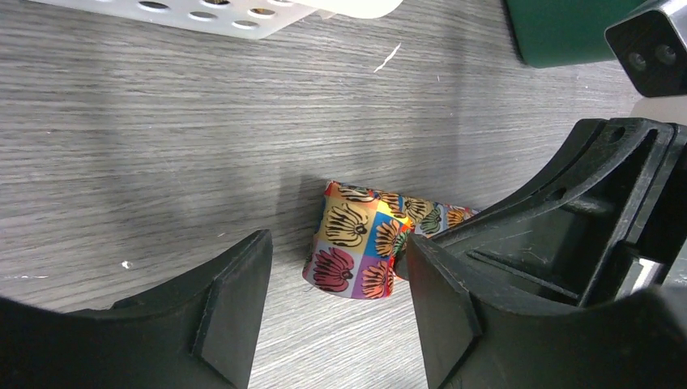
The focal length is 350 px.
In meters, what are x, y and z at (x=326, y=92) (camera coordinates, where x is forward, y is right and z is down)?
(0.173, -0.008, -0.051)

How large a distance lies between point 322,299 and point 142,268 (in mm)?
88

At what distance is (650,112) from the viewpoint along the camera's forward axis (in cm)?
17.0

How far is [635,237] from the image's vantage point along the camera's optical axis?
0.14 m

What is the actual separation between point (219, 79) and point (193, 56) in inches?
0.49

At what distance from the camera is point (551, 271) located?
161mm

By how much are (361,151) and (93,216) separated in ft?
0.40

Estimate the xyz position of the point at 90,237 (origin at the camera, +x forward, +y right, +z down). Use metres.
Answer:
(0.124, -0.090, 0.015)

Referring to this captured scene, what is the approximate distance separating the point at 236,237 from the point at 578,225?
0.15 m

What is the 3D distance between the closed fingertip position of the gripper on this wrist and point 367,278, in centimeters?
2.2

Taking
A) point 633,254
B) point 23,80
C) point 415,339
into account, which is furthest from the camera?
point 415,339

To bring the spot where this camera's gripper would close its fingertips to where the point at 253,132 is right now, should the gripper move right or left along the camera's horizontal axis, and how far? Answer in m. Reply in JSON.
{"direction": "left", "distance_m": 0.036}

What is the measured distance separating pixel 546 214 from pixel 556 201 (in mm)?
11

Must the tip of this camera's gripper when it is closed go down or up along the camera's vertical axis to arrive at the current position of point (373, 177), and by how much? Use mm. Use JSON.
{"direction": "up", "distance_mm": 28}

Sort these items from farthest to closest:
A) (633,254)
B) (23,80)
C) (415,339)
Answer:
(415,339), (633,254), (23,80)

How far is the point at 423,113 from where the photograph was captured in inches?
8.37

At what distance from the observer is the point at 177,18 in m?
0.12

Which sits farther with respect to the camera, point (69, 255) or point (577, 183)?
point (577, 183)

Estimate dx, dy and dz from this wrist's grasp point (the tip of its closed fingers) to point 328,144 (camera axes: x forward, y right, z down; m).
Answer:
(0.027, -0.004, -0.044)

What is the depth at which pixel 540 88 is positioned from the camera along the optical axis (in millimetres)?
288

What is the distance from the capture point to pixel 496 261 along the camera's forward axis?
162mm

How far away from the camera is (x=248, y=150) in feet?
0.50

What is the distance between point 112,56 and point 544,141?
0.31 m

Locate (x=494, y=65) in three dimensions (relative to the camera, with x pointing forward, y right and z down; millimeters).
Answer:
(248, 108, -93)

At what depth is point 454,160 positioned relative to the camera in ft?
0.77

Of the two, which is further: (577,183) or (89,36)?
(577,183)

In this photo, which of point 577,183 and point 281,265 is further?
point 281,265
